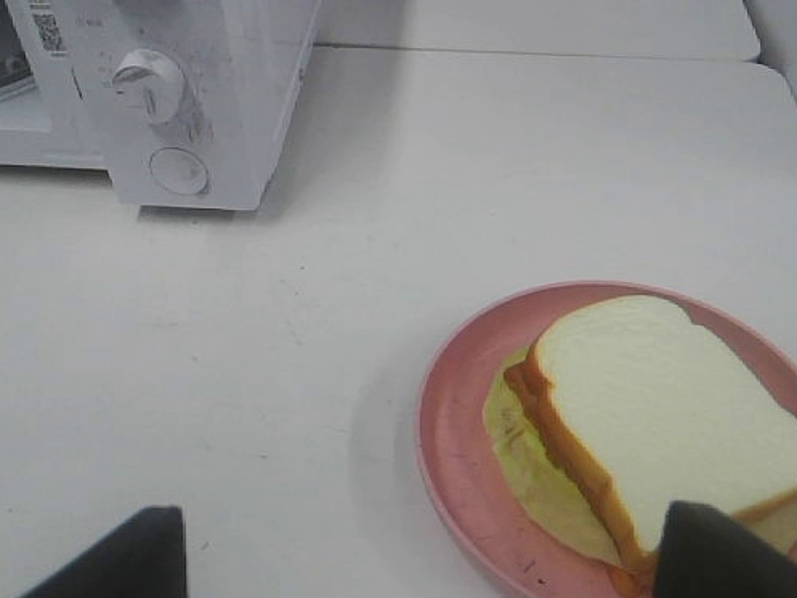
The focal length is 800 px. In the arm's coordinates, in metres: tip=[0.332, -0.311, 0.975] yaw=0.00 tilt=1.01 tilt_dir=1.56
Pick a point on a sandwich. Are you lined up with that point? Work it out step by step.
Sandwich: pixel (663, 427)
Going straight down, the gripper lands: below the image
Gap right in the image ≈ 0.120 m
Gap up in the image ≈ 0.148 m
Image right, in the arm's axes = (cos(yaw), sin(yaw)) = (cos(0.00), sin(0.00)) = (1.000, 0.000)
Image up, in the arm's axes = (-sin(yaw), cos(yaw)) = (0.000, 1.000)
Move = gap right · image right + gap up · image up = 0.120 · (1.000, 0.000) + 0.148 · (0.000, 1.000) = (0.120, 0.148) m
Goal = tip + move = (0.332, -0.311) + (0.120, 0.148) = (0.452, -0.163) m
Length of the move = √(0.120² + 0.148²) = 0.191 m
Lined up (within 0.02 m)? 0.191 ≥ 0.02, so no
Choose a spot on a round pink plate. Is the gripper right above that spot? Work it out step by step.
Round pink plate: pixel (464, 481)
Going straight down, the gripper lands: below the image
Gap right in the image ≈ 0.032 m
Gap up in the image ≈ 0.145 m
Image right, in the arm's axes = (cos(yaw), sin(yaw)) = (cos(0.00), sin(0.00)) = (1.000, 0.000)
Image up, in the arm's axes = (-sin(yaw), cos(yaw)) = (0.000, 1.000)
Move = gap right · image right + gap up · image up = 0.032 · (1.000, 0.000) + 0.145 · (0.000, 1.000) = (0.032, 0.145) m
Goal = tip + move = (0.332, -0.311) + (0.032, 0.145) = (0.364, -0.166) m
Length of the move = √(0.032² + 0.145²) = 0.148 m
Lined up (within 0.02 m)? 0.148 ≥ 0.02, so no
